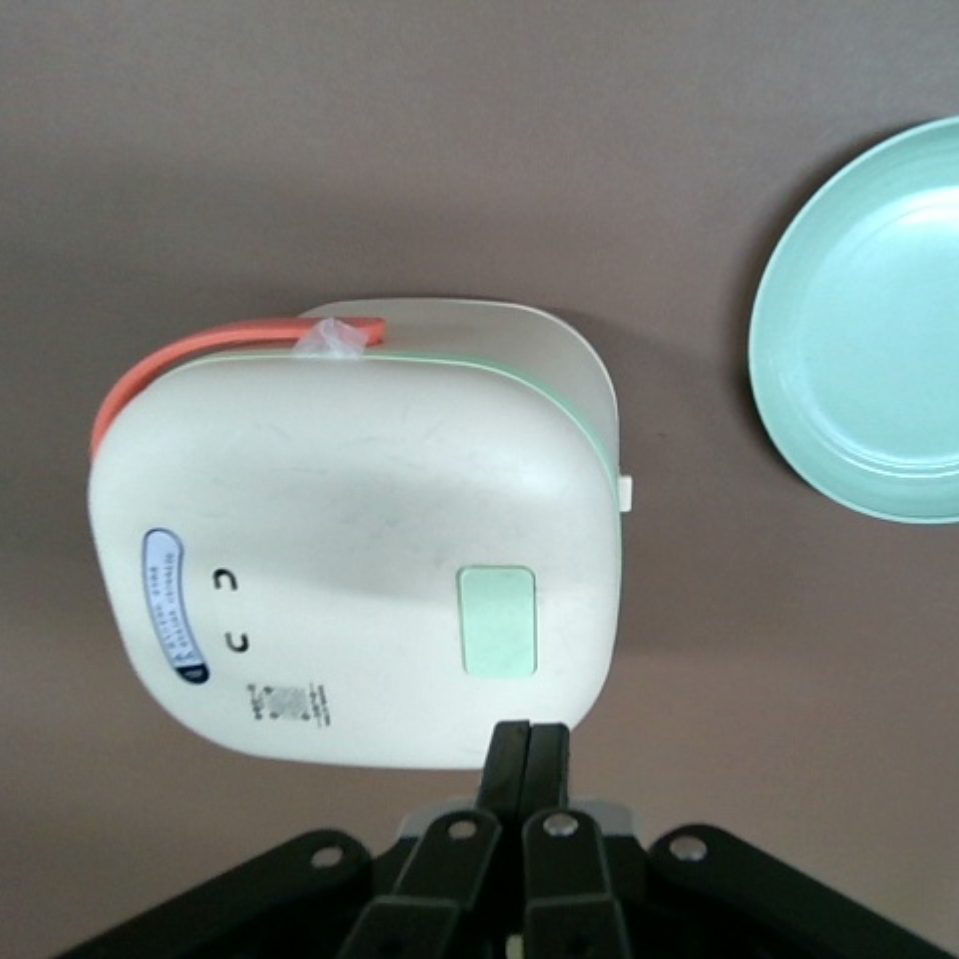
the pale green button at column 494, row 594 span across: 2.4 cm
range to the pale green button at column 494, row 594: 25.7 cm
